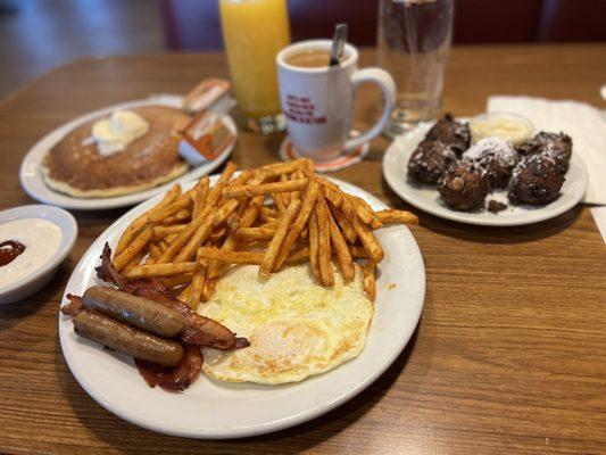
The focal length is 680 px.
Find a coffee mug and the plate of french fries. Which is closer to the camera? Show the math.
Coffee mug: pixel (326, 100), depth ≈ 65.0 cm
Plate of french fries: pixel (271, 245), depth ≈ 52.1 cm
Compare the depths: 52.1 < 65.0
Closer to the camera: plate of french fries
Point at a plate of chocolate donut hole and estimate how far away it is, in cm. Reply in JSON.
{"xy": [486, 170], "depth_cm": 59.3}
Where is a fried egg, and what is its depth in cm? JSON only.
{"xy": [287, 325], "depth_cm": 48.1}
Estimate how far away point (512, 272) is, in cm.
54.3
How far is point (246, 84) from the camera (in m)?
0.759
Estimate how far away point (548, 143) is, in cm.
60.9
